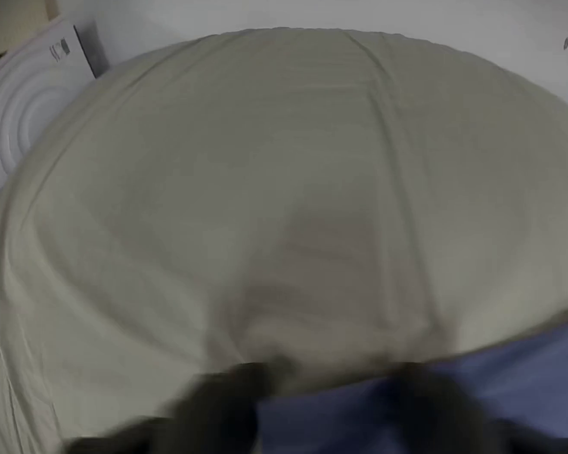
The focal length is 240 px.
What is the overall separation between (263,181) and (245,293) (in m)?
0.090

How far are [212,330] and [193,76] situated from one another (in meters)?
0.408

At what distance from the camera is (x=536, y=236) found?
14.4cm

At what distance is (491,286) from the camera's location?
0.127 metres

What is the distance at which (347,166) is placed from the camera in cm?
19.7

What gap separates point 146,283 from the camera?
15.4 cm

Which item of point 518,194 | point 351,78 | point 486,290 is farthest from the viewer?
point 351,78

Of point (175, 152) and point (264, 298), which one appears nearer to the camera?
point (264, 298)

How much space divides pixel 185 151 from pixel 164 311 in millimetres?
154

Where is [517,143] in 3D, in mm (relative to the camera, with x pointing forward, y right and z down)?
(218, 308, -132)

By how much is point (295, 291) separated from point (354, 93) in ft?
0.861

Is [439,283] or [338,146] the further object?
[338,146]

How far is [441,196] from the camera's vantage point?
17.3 centimetres

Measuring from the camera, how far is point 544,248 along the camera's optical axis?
0.448ft

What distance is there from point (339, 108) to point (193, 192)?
0.180 metres

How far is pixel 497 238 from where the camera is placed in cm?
14.7

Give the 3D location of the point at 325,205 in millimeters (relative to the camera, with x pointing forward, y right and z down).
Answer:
(175, 30, -16)

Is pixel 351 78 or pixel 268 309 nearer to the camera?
pixel 268 309

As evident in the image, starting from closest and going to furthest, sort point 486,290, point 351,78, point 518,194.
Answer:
point 486,290
point 518,194
point 351,78

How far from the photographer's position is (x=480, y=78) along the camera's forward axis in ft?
0.956

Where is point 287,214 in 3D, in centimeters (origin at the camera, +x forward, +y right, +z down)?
(17.3, 0.3, -0.9)

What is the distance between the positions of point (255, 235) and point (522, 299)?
20.8 centimetres

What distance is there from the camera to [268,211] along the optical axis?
0.578 feet
